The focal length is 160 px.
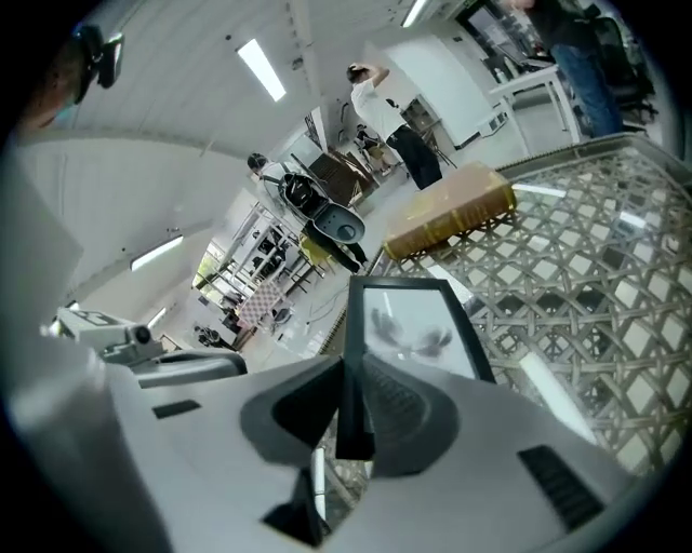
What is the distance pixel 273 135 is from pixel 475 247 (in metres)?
4.25

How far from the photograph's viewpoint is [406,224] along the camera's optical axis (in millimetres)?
267

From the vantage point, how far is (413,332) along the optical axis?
0.13m

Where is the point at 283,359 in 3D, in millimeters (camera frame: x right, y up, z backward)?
(-855, -1080, -1858)

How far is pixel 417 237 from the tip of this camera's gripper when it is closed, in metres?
0.21

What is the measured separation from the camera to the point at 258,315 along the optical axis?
2689 mm

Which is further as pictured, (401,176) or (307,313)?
(401,176)

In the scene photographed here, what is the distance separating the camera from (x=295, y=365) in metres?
0.08

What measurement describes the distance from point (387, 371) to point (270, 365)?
2524 millimetres

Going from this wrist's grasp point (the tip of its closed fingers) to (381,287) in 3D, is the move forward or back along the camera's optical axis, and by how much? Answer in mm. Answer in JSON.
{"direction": "forward", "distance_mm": 43}

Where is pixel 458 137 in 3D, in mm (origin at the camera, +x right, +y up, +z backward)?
(2111, 2683, -2264)

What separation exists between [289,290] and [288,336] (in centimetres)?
160.8

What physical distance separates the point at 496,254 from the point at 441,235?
84 mm

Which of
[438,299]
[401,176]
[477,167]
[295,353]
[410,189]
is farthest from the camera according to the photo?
[401,176]

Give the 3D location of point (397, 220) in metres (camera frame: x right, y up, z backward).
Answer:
(0.089, 0.104, -0.299)

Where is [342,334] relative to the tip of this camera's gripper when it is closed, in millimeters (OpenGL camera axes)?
(-9, -54, -174)

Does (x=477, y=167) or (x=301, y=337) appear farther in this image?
(x=301, y=337)

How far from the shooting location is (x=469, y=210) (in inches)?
7.29

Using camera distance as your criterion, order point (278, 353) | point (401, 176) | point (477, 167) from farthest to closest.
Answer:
1. point (401, 176)
2. point (278, 353)
3. point (477, 167)

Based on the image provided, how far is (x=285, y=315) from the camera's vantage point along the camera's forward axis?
2713mm

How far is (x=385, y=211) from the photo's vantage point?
289.1 centimetres

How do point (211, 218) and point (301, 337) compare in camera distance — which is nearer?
point (301, 337)

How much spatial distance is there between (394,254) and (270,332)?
10.298 ft

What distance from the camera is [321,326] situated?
175.8cm

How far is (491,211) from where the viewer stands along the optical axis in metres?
0.17

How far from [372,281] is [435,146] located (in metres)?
3.02

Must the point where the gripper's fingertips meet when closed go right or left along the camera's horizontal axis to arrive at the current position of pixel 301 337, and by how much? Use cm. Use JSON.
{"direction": "left", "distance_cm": 62.0}
